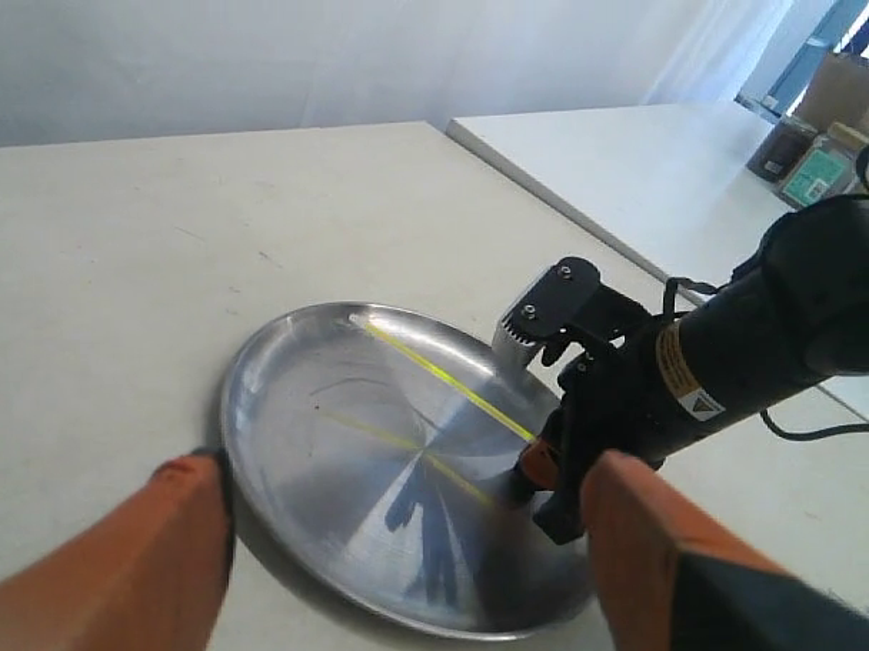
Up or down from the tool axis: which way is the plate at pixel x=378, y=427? Move the gripper down.
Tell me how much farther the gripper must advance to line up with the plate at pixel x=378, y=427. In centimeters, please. 31.2 cm or so.
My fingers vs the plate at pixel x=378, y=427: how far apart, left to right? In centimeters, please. 2.3 cm left, roughly.
